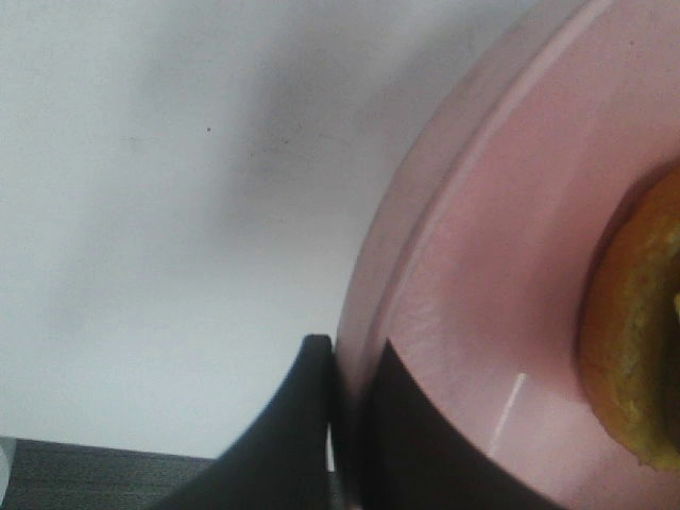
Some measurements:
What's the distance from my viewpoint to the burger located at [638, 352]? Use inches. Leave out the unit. 5.3
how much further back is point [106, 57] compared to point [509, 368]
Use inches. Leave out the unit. 1.1
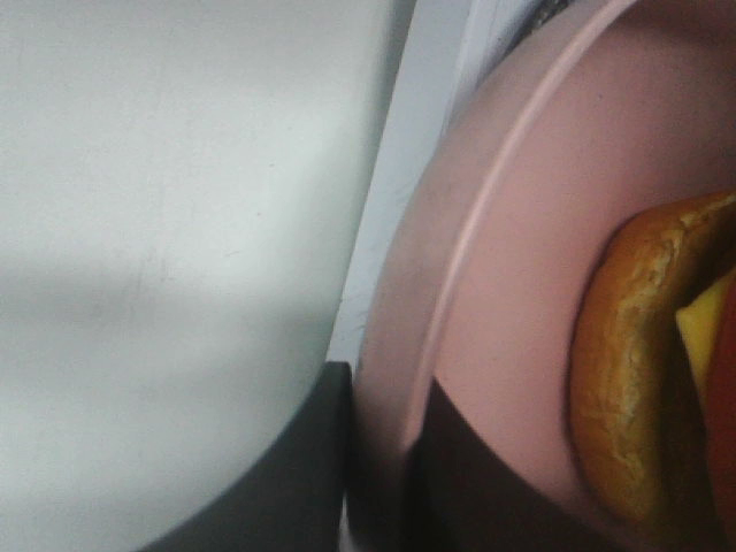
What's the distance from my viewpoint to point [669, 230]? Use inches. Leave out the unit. 5.9
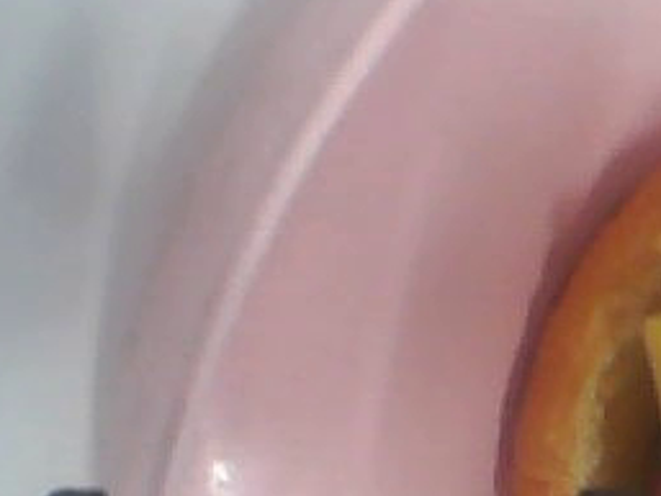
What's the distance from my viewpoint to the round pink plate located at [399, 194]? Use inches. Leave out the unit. 7.1
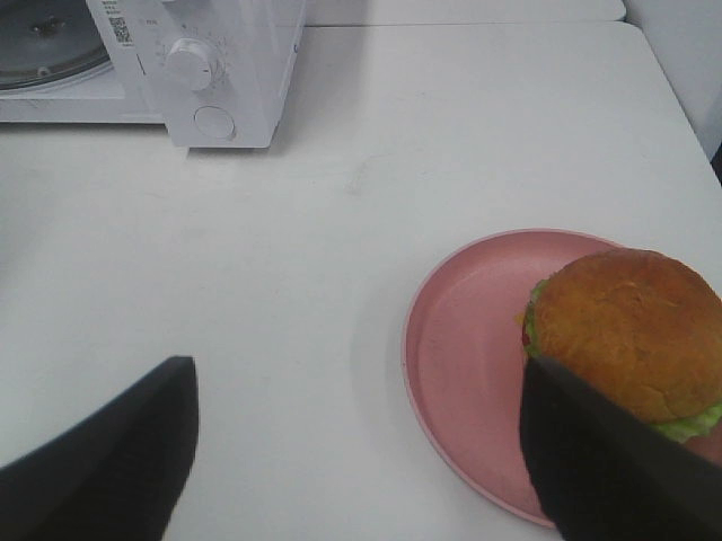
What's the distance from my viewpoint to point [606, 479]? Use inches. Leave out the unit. 3.4
